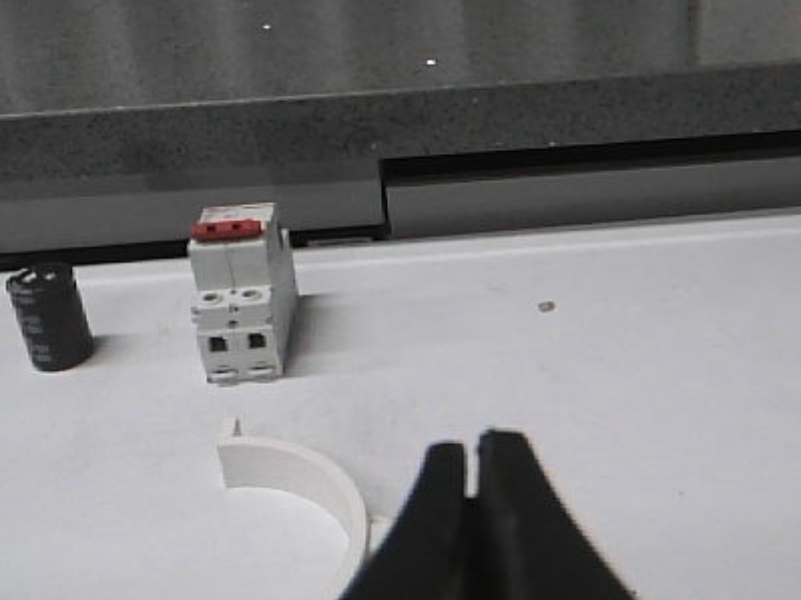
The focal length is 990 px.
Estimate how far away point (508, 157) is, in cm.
59.7
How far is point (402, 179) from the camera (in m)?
0.587
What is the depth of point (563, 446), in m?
0.413
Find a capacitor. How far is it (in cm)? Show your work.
Location: (45, 291)
Edge pixels: (34, 265), (68, 366)
Size in pixels = √((68 - 34)² + (366 - 265)²) = 107 px
Actual size ≈ 5.2 cm
Distance from the camera = focal length · actual size / size in pixels = 990 · 5.2 / 107 = 48.1 cm
